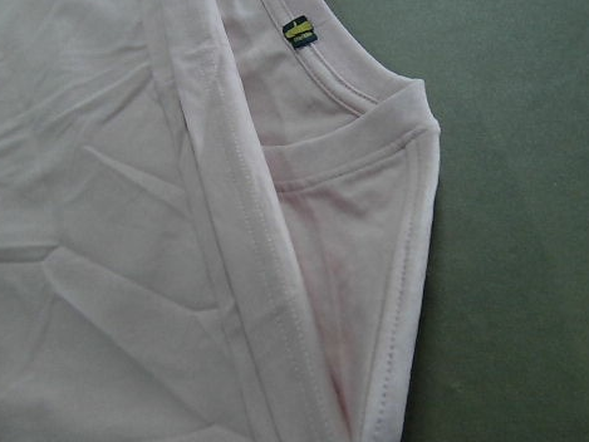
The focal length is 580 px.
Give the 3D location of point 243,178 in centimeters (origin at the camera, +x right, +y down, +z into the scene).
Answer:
(-2.0, -1.6, 22.3)

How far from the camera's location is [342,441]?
7.02 inches

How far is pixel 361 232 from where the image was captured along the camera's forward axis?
0.705 ft

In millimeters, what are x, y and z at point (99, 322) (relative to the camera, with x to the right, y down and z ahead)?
(-78, 40, 237)

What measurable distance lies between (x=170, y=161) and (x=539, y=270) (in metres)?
0.153

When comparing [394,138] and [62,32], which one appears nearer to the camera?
[394,138]

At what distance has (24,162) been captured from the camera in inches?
10.90

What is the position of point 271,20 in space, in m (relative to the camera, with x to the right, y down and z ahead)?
(-0.010, -0.092, 0.263)

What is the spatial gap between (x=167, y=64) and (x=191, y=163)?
0.178 feet

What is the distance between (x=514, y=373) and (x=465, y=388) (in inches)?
0.64

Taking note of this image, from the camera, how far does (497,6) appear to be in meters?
0.235

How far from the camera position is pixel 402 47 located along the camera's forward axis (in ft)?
0.788

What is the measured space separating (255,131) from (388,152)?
0.197ft

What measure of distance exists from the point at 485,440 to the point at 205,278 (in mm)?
114

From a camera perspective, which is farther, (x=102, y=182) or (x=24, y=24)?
(x=24, y=24)

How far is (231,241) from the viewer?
219 mm

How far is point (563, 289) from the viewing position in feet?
0.635

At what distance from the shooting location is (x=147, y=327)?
231 millimetres

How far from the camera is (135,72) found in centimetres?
27.4

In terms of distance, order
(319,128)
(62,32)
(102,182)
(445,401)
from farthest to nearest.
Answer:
1. (62,32)
2. (102,182)
3. (319,128)
4. (445,401)

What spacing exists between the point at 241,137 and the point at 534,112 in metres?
0.113

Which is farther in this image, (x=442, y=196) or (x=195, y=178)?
(x=195, y=178)

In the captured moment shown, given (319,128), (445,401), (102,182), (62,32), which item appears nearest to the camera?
(445,401)
